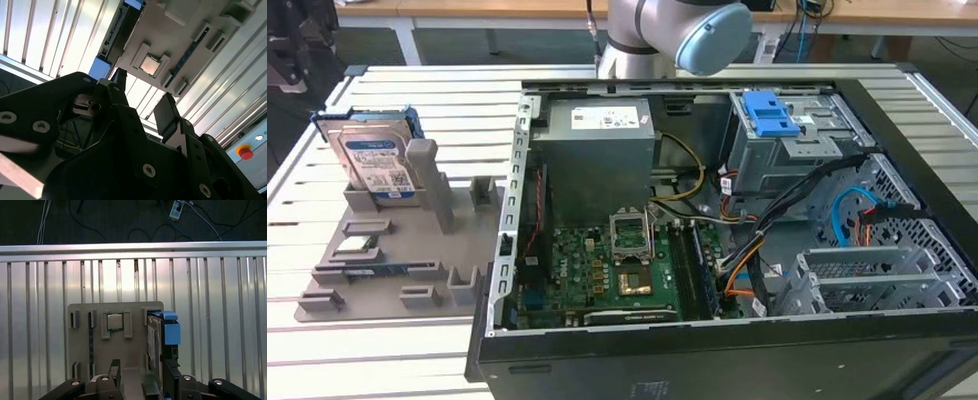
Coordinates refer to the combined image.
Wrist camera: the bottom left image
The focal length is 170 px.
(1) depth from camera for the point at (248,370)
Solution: 374 mm
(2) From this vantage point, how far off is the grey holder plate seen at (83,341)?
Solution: 352 mm
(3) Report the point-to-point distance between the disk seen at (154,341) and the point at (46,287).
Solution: 266 mm
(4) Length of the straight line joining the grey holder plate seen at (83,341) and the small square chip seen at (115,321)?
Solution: 80 mm
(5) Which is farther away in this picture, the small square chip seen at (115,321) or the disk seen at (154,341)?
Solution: the small square chip
